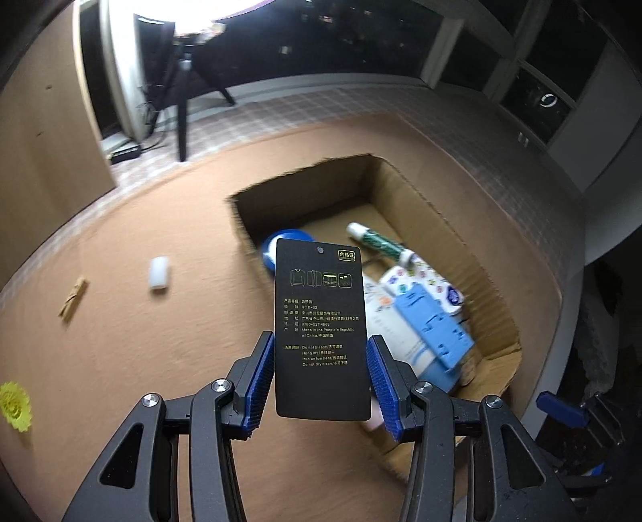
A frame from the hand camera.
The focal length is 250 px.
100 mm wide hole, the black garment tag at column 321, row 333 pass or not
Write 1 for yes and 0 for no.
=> 1
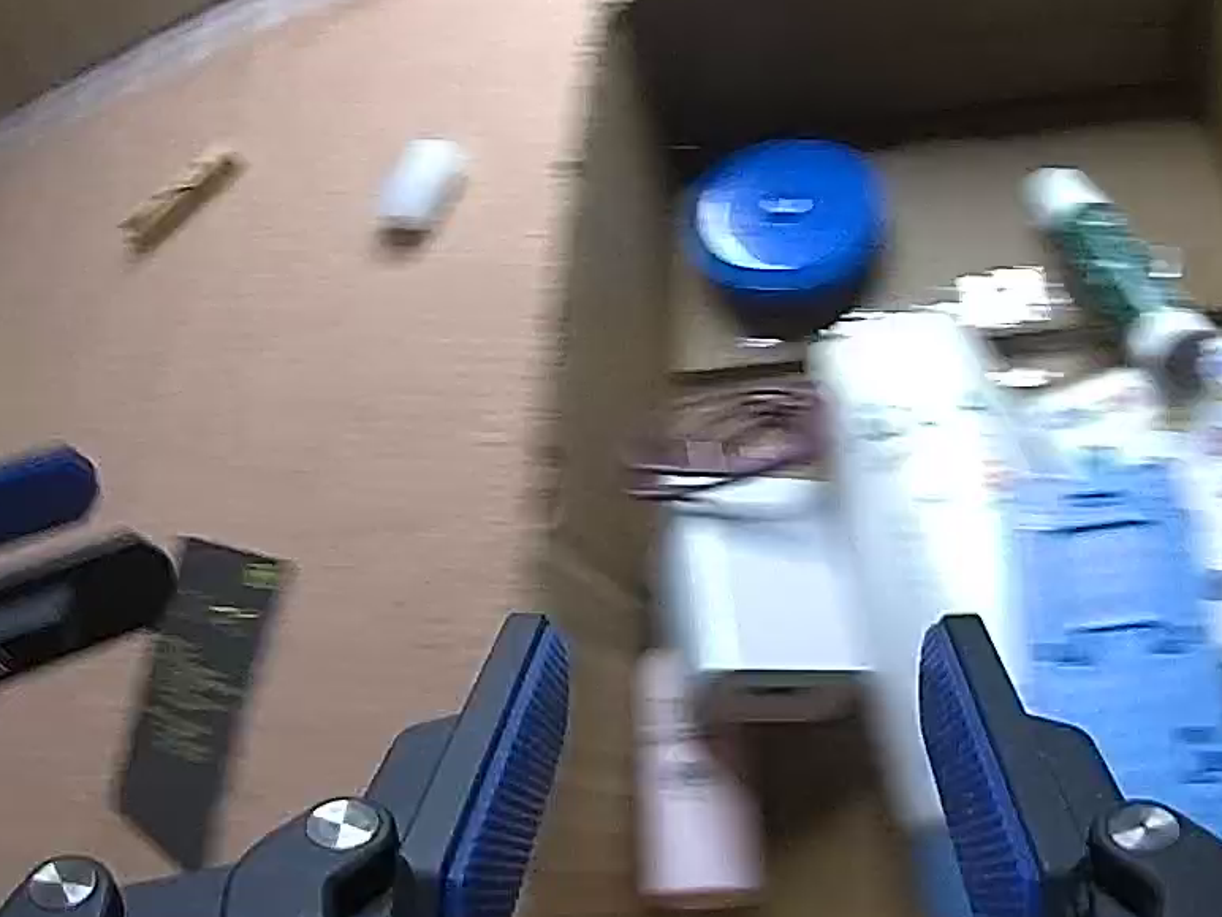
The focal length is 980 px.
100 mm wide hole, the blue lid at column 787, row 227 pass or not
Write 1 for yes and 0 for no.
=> 1
